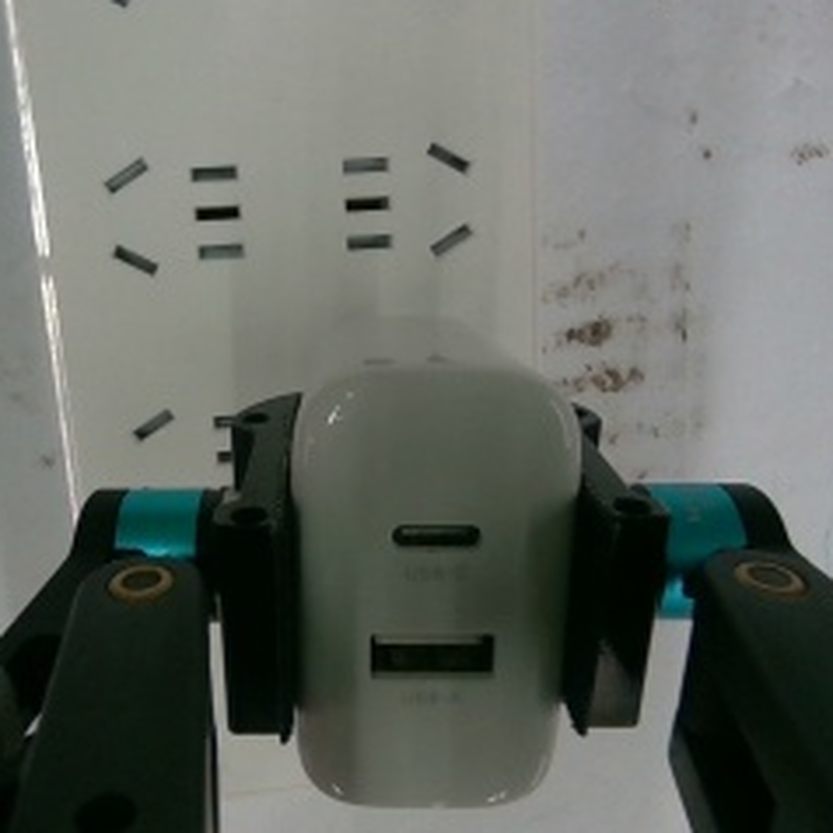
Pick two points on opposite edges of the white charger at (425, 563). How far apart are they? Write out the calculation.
Actual span ≈ 2.8 cm
Opposite edges: (302, 563), (565, 563)
Apparent span = 565 − 302 = 263 px
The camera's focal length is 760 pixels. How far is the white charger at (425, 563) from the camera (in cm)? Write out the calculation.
Distance = focal length × actual span / apparent span = 760 × 2.8 / 263 = 8.1 cm
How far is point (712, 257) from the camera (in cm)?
16.6
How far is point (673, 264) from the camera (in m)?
0.165
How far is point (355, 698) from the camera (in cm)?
8.4
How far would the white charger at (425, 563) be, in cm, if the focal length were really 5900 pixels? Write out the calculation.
Distance = focal length × actual span / apparent span = 5900 × 2.8 / 263 = 62.8 cm
